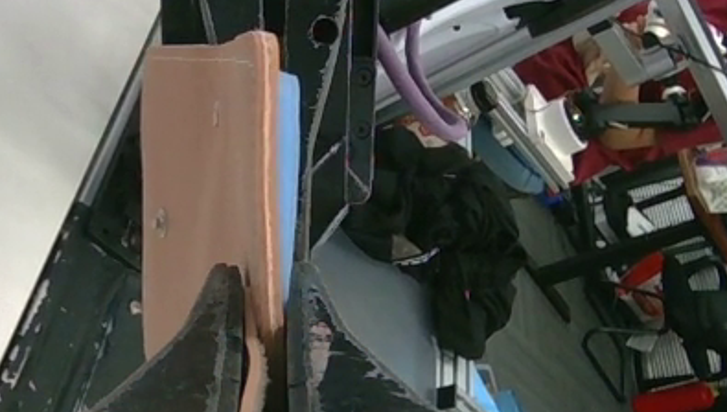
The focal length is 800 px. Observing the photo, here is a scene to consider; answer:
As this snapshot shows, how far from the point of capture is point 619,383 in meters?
4.48

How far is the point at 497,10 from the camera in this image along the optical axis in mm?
513

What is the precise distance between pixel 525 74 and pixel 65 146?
4.110ft

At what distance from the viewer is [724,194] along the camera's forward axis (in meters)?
3.38

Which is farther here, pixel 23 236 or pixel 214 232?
pixel 23 236

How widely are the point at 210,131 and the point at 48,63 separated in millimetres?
548

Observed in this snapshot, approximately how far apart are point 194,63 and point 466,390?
2.952 ft

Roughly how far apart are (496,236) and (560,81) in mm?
754

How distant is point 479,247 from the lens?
3.378 ft

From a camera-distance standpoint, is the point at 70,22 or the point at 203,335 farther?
the point at 70,22

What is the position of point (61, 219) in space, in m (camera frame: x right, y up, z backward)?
(-0.230, -0.011, -0.587)

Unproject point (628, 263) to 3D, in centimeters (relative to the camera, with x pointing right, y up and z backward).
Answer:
(139.1, -30.2, -441.8)

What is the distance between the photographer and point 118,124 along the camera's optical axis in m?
0.67

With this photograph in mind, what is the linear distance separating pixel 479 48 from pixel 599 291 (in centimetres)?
389.5

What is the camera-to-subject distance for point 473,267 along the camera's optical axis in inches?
40.42

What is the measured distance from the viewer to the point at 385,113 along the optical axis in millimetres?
989

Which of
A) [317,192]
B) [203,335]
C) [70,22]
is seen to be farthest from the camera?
[70,22]

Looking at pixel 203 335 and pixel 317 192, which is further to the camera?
pixel 317 192

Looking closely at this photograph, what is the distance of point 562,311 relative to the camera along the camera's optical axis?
4.12m

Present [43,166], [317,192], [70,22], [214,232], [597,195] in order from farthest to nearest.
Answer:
[597,195], [70,22], [43,166], [317,192], [214,232]

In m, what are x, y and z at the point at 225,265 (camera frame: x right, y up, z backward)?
(-0.024, -0.010, -0.133)

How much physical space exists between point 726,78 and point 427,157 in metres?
0.40

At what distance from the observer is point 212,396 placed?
83 mm
